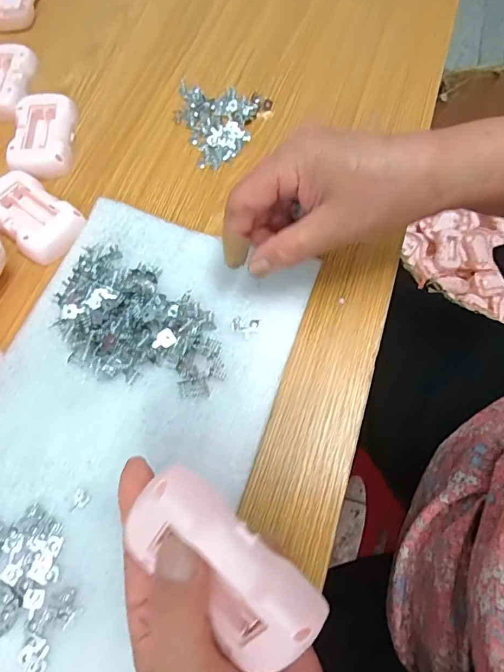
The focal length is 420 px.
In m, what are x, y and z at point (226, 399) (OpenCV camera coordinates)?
(-0.017, 0.041, 0.277)

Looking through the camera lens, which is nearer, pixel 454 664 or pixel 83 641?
pixel 83 641

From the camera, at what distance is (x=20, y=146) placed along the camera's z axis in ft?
1.185

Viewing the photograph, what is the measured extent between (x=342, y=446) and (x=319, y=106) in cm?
32.2

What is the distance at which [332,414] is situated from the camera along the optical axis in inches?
11.03

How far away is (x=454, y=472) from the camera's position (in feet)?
1.051

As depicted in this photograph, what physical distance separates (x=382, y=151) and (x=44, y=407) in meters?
0.259

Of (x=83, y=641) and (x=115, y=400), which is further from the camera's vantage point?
(x=115, y=400)

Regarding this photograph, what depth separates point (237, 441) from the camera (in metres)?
0.268

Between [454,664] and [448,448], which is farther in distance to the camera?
[448,448]

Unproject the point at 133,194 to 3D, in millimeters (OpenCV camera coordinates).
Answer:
(-99, -119, 356)

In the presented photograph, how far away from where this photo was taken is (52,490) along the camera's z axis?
256mm

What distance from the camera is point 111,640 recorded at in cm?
22.4

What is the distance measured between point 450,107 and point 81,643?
1091 millimetres

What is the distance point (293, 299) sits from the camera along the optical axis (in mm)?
307

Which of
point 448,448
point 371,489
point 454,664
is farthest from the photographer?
point 371,489

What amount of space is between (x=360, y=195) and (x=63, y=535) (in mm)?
259

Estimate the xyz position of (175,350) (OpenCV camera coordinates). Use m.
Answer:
(-0.052, 0.010, 0.284)

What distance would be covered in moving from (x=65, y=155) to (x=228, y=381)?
248mm

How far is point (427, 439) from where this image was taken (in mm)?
469

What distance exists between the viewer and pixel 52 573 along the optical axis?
0.236 m

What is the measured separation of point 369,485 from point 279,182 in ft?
1.652

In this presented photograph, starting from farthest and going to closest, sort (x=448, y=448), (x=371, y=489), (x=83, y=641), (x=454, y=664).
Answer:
(x=371, y=489) → (x=448, y=448) → (x=454, y=664) → (x=83, y=641)
